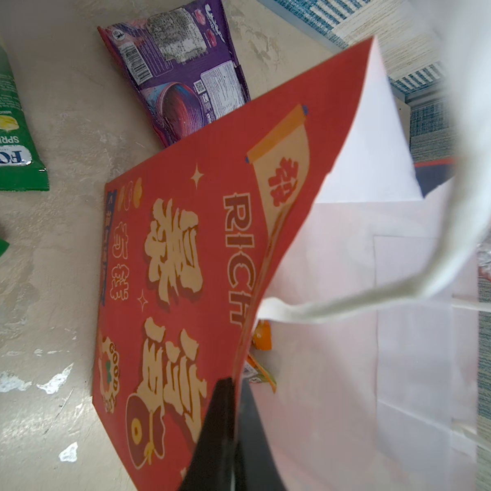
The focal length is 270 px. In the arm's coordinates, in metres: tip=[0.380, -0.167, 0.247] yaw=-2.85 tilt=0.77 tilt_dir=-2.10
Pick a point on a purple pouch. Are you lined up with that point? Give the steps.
Purple pouch: pixel (182, 72)
Spot straight below the gripper: (184, 361)
Error right in the image ≈ 0.076 m
Error up in the image ≈ 0.228 m
Image right, in the arm's axes = (cos(yaw), sin(yaw)) = (cos(-2.85), sin(-2.85)) = (-0.958, -0.287)
Image up, in the arm's axes = (-sin(yaw), cos(yaw)) = (0.287, -0.958)
Move = error right × image right + error up × image up = 0.076 × (-0.958, -0.287) + 0.228 × (0.287, -0.958) = (-0.007, -0.240) m
Goal = tip + move = (0.380, -0.167) + (-0.007, -0.240) = (0.373, -0.407) m
Length of the move = √((-0.007)² + (-0.240)²) = 0.240 m
Lined up (within 0.02 m)? 0.240 ≥ 0.02, so no
